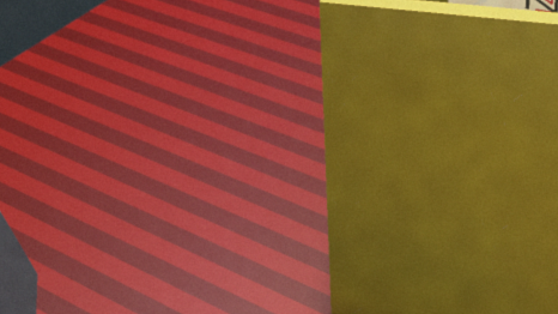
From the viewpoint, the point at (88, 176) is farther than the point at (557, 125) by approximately 0.20 metres.
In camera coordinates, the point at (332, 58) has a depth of 0.45 metres.
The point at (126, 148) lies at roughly 0.66 metres from the camera.
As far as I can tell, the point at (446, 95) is 0.44 metres from the camera.
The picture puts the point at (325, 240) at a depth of 0.58 metres.
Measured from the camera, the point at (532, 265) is 0.48 metres away.
